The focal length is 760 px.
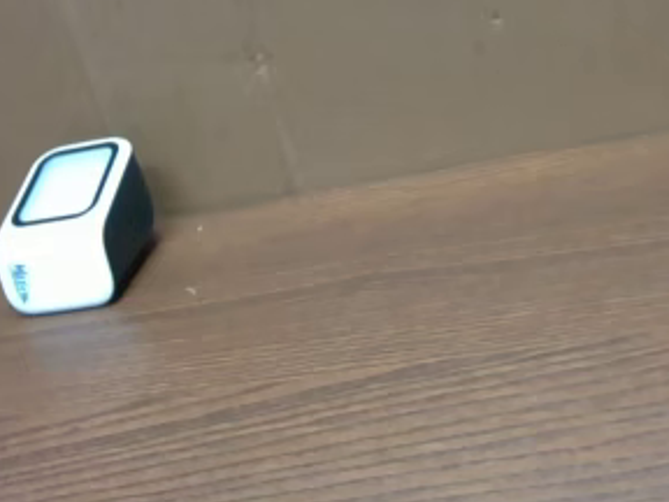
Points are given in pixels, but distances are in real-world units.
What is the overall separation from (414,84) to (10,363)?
0.357 metres

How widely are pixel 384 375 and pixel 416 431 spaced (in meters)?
0.048

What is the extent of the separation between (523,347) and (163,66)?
15.11 inches

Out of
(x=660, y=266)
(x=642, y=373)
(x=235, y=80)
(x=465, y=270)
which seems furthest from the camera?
(x=235, y=80)

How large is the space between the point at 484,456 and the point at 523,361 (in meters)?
0.068

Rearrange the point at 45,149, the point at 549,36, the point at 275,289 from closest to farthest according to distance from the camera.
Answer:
the point at 275,289 < the point at 549,36 < the point at 45,149

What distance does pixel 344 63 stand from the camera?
0.595 m

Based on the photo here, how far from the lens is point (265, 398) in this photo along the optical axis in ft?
1.392

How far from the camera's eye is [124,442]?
1.388ft

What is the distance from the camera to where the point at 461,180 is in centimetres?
60.2

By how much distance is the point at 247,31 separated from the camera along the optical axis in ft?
1.950

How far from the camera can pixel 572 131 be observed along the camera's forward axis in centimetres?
59.4

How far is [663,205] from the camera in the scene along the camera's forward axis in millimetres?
487

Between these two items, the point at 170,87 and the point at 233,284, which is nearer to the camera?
the point at 233,284

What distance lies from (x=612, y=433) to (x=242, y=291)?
276 millimetres

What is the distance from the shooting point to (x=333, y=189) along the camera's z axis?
64.8cm

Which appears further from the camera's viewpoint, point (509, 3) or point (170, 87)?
point (170, 87)

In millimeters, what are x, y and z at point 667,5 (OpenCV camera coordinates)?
(248, -182, 532)

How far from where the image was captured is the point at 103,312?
1.842ft

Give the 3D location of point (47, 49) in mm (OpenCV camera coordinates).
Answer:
(-238, -168, 630)

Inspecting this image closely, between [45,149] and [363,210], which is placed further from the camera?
[45,149]

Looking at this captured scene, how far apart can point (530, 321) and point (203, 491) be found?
0.193 metres

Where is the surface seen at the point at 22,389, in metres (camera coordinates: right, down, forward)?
(-0.197, 0.087, 0.498)
